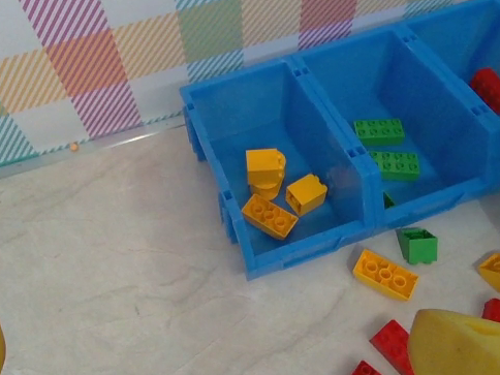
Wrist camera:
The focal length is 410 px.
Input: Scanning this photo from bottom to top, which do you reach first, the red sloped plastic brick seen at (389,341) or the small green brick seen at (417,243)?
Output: the red sloped plastic brick
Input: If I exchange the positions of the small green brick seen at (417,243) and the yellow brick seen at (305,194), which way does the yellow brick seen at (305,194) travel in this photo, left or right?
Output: right
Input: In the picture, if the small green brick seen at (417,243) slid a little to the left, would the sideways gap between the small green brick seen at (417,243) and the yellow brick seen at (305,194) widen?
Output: no
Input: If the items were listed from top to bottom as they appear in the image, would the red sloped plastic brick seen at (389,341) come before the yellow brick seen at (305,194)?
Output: no
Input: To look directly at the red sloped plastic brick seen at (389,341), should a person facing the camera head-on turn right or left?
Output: left
